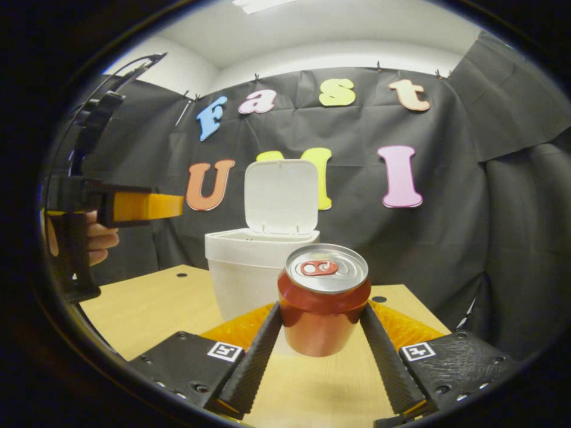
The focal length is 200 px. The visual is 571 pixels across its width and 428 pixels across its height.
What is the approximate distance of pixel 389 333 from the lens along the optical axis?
0.072 m

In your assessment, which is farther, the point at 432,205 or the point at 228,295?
the point at 432,205

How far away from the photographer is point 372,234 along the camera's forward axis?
68.8 centimetres

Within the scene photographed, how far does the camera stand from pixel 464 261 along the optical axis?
518 millimetres

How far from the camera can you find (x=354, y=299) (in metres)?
0.094

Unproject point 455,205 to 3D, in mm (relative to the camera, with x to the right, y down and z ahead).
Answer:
(691, -48, 549)

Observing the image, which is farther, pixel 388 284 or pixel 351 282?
pixel 388 284

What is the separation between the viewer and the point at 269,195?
485mm

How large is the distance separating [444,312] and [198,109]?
2.063m

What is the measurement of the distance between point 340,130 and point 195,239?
37.80 inches

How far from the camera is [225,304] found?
0.312 m

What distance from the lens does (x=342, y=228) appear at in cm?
73.5

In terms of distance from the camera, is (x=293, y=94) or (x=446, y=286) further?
(x=293, y=94)

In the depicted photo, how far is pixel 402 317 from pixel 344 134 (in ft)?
2.836

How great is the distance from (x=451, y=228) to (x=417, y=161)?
35.4 cm

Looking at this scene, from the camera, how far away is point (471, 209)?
0.510 metres

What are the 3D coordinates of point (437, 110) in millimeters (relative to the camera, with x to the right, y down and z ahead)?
(686, -598, 556)

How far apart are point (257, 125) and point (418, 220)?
94.9 cm

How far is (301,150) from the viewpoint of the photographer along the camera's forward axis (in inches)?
32.40

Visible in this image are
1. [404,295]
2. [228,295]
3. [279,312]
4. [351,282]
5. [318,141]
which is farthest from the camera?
[318,141]

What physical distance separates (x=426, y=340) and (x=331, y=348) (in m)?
0.079

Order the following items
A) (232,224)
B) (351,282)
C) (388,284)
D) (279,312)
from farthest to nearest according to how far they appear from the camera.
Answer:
(232,224), (388,284), (279,312), (351,282)

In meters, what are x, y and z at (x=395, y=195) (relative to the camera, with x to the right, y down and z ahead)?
(0.422, -0.085, 0.646)
